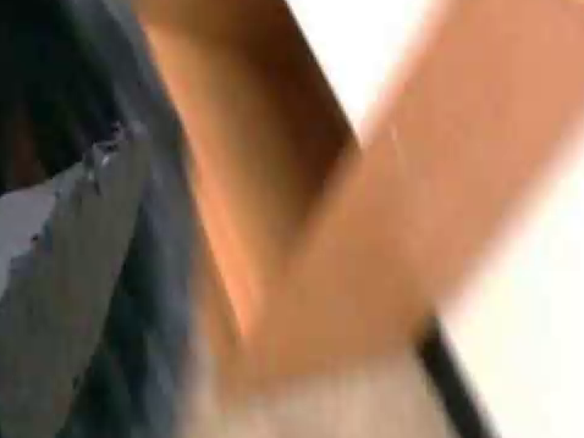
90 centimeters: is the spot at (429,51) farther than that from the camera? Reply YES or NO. NO
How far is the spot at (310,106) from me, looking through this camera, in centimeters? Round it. about 91 centimeters
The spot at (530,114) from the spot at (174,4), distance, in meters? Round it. about 0.46 meters
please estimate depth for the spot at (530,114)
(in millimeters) about 533 millimeters
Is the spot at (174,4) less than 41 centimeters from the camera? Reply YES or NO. NO
